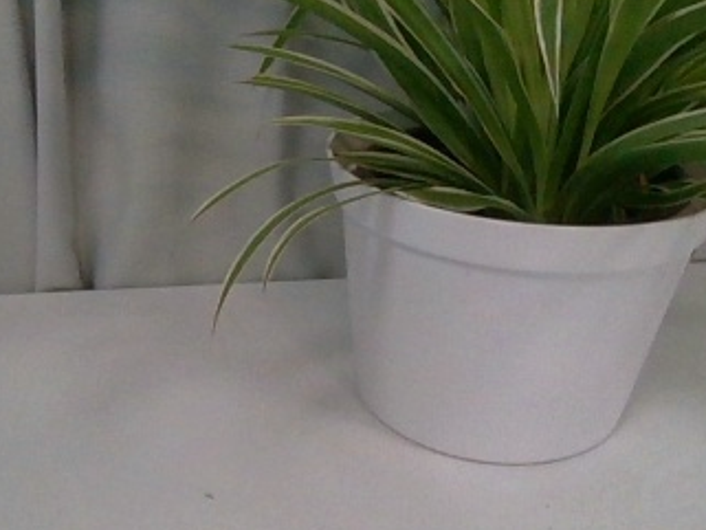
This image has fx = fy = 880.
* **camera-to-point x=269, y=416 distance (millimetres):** 435
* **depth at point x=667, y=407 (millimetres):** 465
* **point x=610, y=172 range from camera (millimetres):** 356
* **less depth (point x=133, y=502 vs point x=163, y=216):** point x=133, y=502
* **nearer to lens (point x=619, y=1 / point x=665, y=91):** point x=619, y=1
